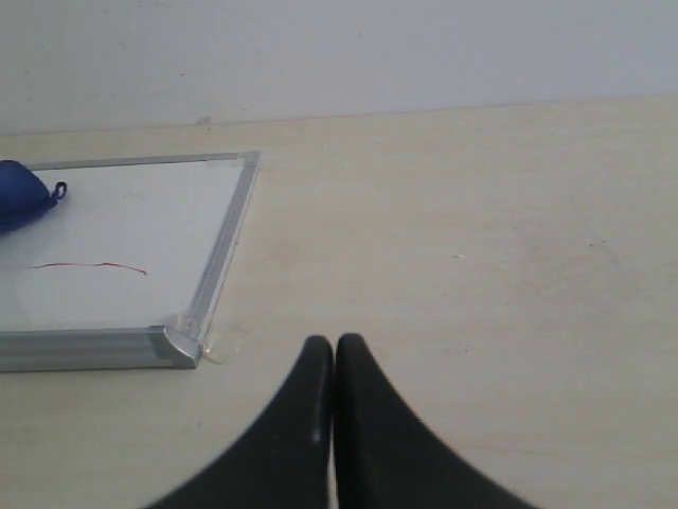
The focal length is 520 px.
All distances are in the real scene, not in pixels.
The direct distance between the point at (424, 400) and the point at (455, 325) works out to 7 cm.
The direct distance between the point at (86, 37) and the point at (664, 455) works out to 68 cm.
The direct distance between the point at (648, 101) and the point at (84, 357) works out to 63 cm.
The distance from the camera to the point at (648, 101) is 61 cm.
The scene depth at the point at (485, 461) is 27 cm.
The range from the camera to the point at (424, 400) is 30 cm.
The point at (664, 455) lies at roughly 27 cm from the camera.
